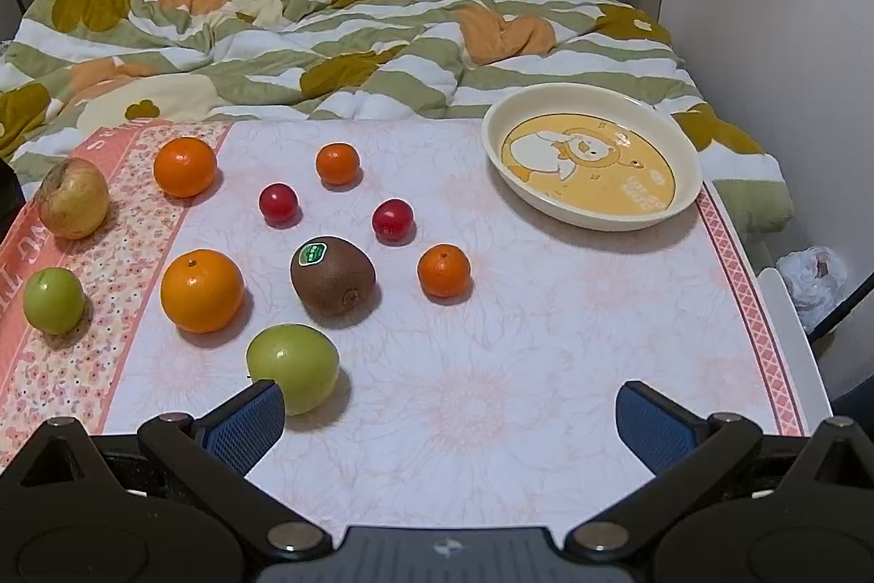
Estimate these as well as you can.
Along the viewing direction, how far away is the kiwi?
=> 0.329 m
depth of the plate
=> 0.467 m
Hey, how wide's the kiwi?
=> 0.052 m
